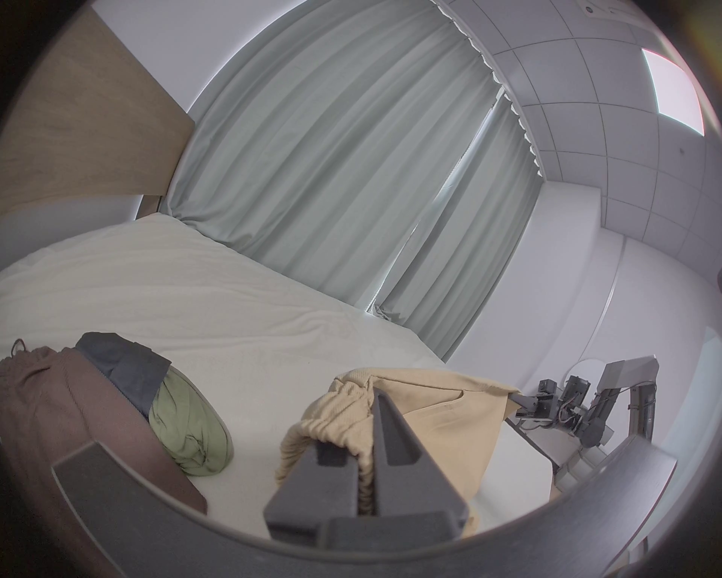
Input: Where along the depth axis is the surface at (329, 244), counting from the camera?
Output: Depth: 1144 mm.
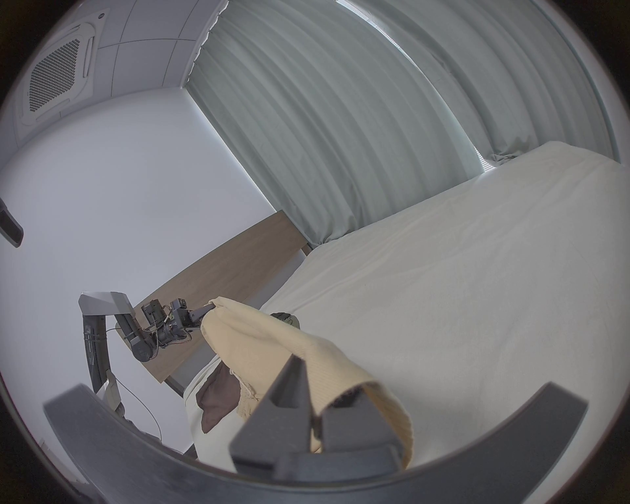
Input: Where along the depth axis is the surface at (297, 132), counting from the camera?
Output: Depth: 1072 mm.
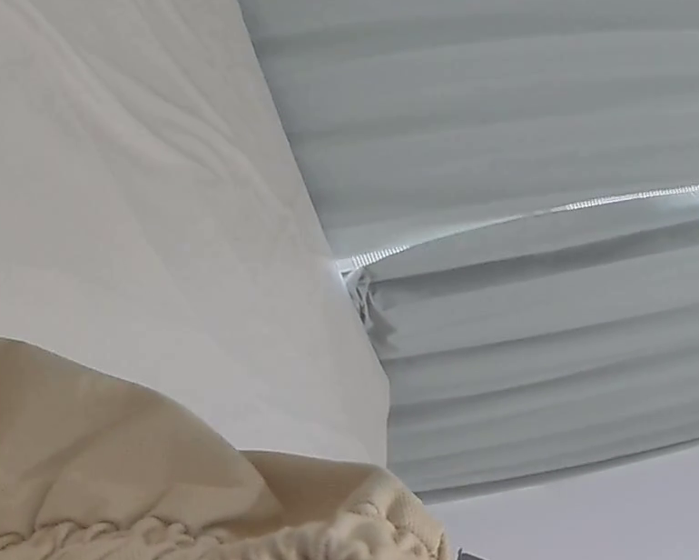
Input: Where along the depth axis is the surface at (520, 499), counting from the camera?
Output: Depth: 1925 mm.
